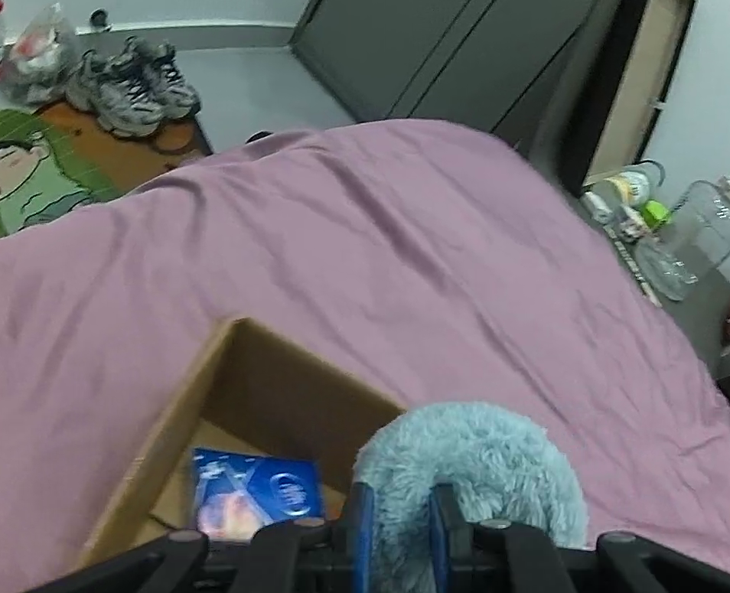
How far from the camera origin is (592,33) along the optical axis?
2.300 ft

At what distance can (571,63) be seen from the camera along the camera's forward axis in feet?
2.369

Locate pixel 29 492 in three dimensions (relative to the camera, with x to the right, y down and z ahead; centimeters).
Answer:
(-17.5, 9.5, 24.4)

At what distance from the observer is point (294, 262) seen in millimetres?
423

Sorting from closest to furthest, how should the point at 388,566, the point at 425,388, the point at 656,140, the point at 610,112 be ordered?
the point at 388,566, the point at 425,388, the point at 610,112, the point at 656,140

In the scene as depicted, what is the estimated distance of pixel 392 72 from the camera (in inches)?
56.19

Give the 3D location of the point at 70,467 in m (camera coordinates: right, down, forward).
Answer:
(-0.158, 0.086, 0.264)

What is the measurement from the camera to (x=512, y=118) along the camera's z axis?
124.9cm

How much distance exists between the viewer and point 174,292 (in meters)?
0.358

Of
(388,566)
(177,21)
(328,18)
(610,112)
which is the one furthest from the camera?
(328,18)

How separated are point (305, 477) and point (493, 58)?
1.191 metres

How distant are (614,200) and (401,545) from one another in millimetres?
834

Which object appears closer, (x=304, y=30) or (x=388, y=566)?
(x=388, y=566)

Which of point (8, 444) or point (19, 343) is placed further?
point (19, 343)

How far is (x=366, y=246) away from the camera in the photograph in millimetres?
474

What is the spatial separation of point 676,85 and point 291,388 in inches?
42.23

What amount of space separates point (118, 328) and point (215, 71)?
1239mm

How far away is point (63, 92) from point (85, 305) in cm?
94.2

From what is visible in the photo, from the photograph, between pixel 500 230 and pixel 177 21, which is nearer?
pixel 500 230

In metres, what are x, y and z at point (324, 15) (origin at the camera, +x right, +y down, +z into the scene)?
(-0.129, -0.827, 1.529)

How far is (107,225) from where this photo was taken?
368 mm

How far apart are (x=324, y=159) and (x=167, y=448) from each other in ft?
1.108

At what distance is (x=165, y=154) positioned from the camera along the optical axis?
1.086 meters
